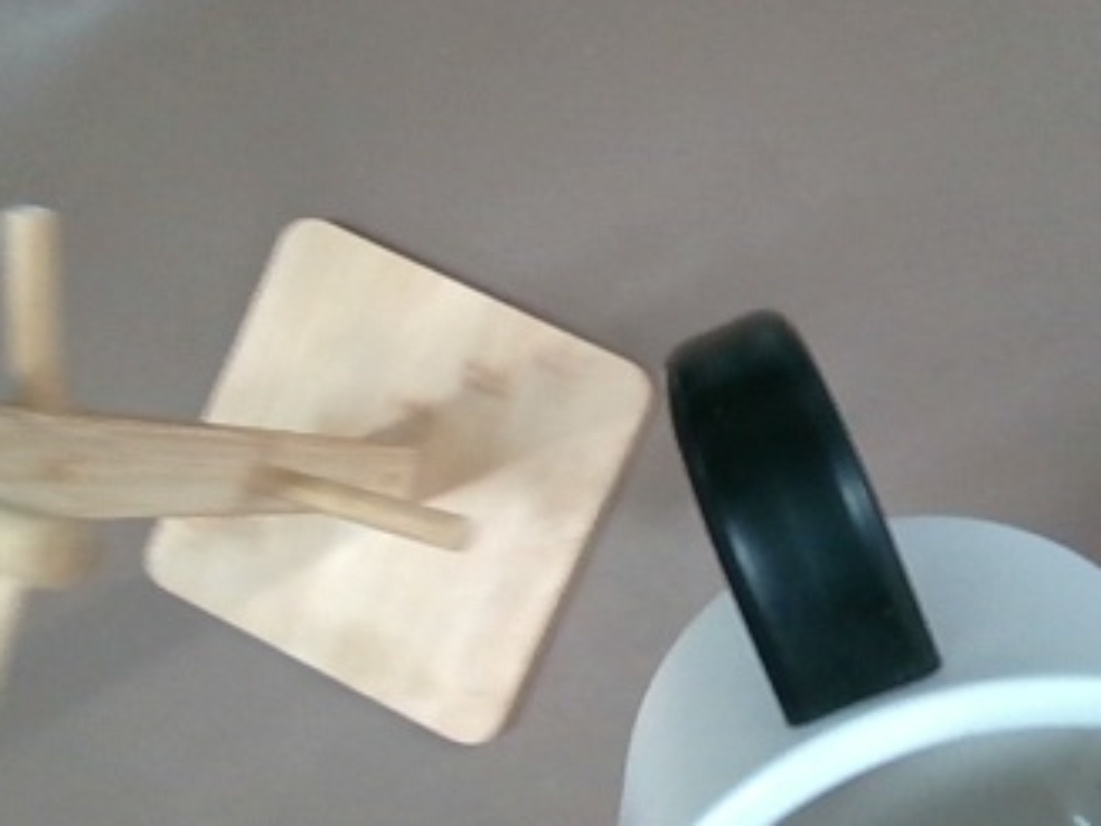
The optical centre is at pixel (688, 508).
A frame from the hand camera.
Give the cup's coordinates in the camera frame, in centimetres, with axes x right, y down, z forward. 4.2, 4.7, 20.2
Report the vector from the camera to the black handle as three numbers in centimetres, with axes x right, y down, z forward. 1.0, 0.1, 12.2
